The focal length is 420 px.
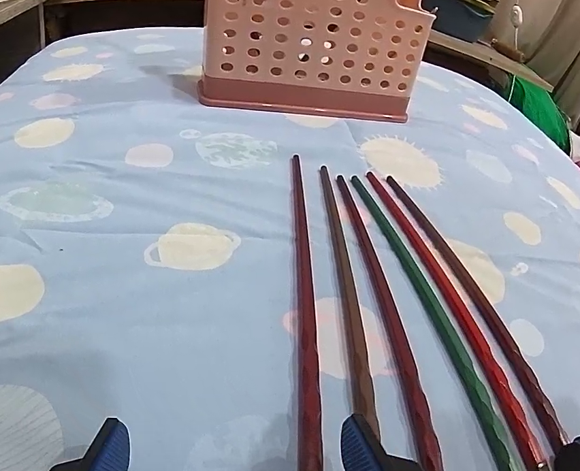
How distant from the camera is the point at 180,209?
8.33 inches

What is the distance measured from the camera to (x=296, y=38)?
29.5 cm

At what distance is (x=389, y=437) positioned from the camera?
137mm

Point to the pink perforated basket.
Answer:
(310, 41)

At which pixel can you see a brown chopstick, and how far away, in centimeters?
(351, 333), 17.0 centimeters

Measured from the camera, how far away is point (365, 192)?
0.831 feet

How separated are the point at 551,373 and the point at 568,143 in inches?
46.88

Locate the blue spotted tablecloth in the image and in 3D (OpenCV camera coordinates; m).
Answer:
[96, 293], at (-0.081, 0.022, 0.161)

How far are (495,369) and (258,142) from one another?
0.656 ft

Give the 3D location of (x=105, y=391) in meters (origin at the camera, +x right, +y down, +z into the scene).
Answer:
(-0.065, 0.053, 0.129)

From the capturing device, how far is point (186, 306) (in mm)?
165

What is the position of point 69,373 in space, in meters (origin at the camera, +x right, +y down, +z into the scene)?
(-0.080, 0.048, 0.130)

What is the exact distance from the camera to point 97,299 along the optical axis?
15.8 centimetres

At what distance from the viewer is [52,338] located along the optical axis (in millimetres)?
140

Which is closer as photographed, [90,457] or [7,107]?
[90,457]

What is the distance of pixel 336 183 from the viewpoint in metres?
0.259

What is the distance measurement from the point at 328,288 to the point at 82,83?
300mm

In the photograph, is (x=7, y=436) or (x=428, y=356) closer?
(x=7, y=436)

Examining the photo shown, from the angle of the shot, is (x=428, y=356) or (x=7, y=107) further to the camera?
(x=7, y=107)

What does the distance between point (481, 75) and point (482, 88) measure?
385 millimetres
